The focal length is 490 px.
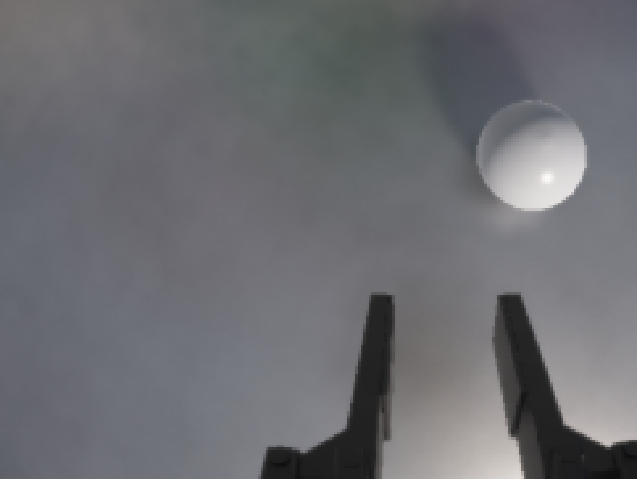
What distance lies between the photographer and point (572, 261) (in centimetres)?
21.6

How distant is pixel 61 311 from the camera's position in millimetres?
261

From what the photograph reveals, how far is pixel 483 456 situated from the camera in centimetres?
21.7

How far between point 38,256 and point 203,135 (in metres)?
0.13

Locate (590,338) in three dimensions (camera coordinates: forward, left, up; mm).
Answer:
(212, -132, -48)

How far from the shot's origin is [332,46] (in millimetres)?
244

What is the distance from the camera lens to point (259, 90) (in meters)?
0.25

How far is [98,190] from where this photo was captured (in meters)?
0.26

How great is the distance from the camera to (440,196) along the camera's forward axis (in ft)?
0.75

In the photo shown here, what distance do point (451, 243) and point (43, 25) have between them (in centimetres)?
29.6

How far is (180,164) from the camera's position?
0.830ft

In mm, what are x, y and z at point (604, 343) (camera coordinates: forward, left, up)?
(211, -139, -51)
